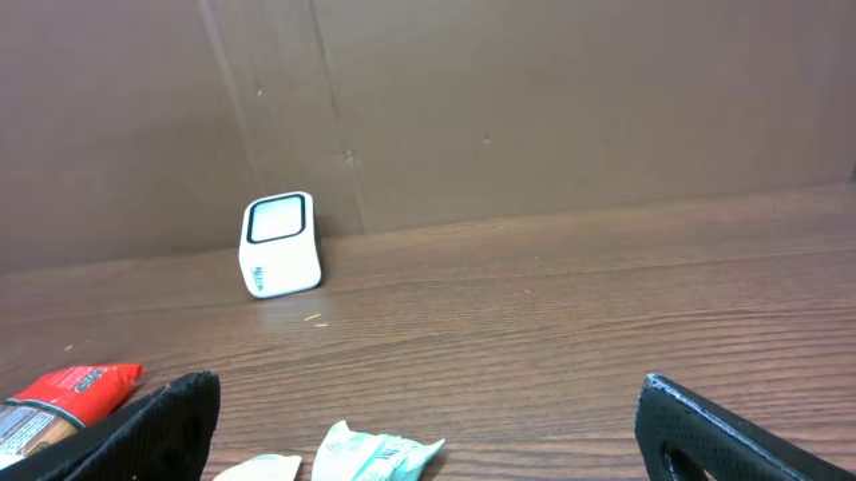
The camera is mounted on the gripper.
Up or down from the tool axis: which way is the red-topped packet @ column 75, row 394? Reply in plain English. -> You'd move down.
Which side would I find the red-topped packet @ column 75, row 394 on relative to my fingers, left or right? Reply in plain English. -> The answer is left.
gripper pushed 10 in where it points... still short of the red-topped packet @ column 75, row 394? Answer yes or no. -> No
